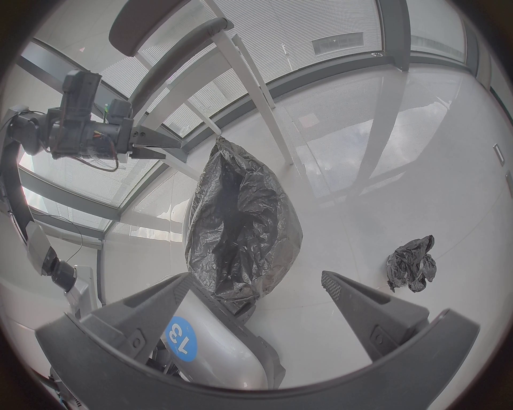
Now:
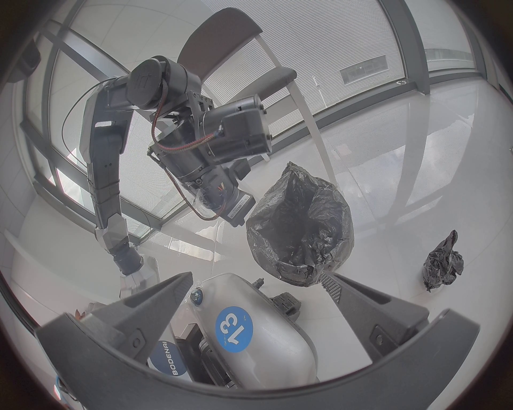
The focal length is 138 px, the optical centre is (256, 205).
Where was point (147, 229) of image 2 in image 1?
[107, 222]
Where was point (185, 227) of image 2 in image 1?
[145, 212]
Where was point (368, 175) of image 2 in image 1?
[330, 151]
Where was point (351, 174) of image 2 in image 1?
[311, 148]
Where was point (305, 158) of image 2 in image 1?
[260, 130]
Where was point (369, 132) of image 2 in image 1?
[335, 101]
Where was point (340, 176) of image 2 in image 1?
[298, 151]
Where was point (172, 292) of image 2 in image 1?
on the gripper
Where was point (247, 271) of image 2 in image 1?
hidden
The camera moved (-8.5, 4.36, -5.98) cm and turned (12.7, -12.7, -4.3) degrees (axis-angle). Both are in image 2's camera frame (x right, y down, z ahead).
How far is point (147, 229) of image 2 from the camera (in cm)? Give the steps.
Match in image 1: (107, 222)
Lens distortion: too large to triangulate
Depth: about 177.5 cm
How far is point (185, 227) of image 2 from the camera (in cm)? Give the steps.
Match in image 1: (145, 212)
Lens distortion: too large to triangulate
Depth: about 117.1 cm
